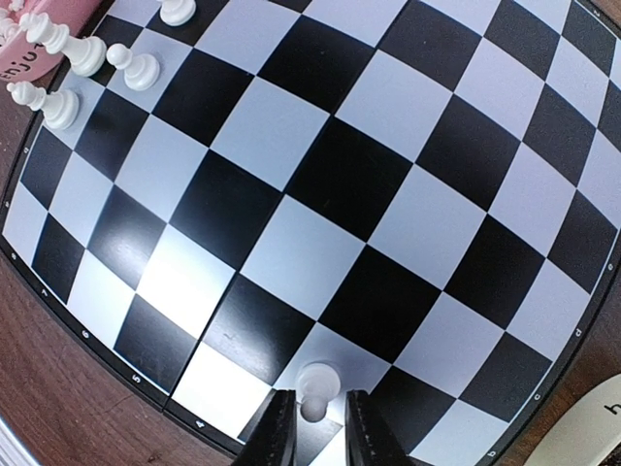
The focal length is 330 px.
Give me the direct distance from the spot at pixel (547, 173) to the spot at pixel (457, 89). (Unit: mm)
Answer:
47 mm
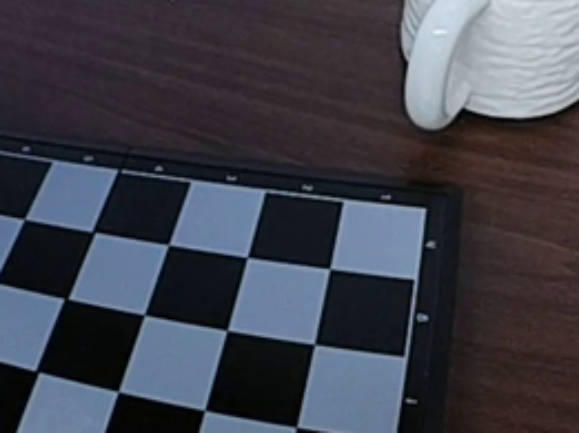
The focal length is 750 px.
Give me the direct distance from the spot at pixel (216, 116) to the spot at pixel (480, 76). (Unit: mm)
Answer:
123 mm
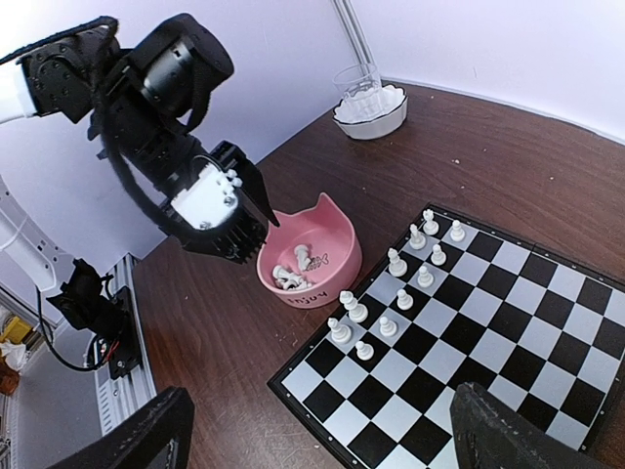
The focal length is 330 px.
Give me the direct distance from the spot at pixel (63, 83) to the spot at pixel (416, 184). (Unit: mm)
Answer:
421 mm
